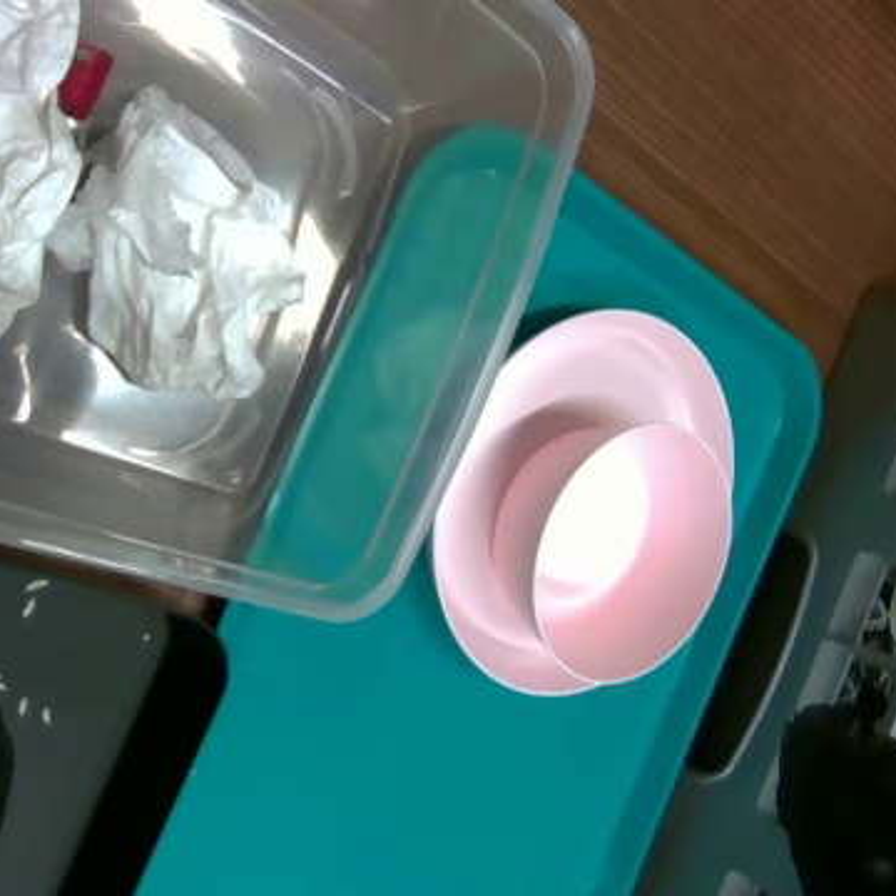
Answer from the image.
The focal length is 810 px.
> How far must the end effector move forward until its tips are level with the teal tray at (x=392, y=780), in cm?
about 20.1 centimetres
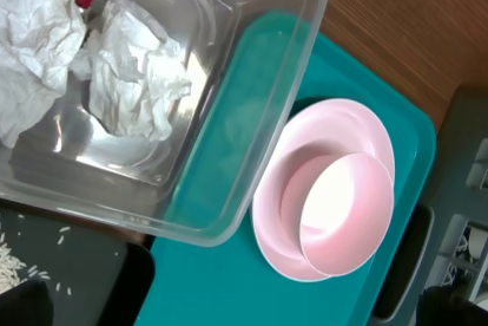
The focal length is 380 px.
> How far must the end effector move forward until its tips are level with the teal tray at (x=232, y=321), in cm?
about 20.1 centimetres
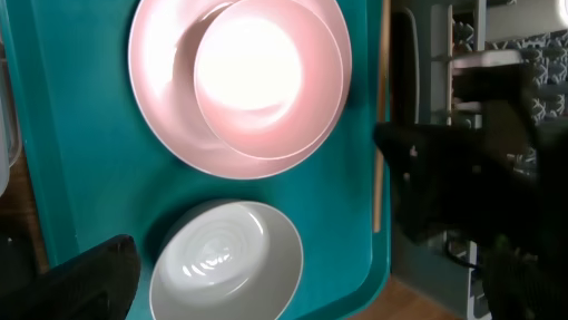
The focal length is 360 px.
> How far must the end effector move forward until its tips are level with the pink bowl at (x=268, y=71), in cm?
about 22.8 centimetres
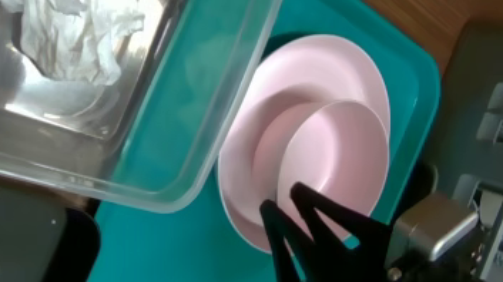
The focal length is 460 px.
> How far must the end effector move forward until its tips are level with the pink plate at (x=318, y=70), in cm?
about 30.2 centimetres
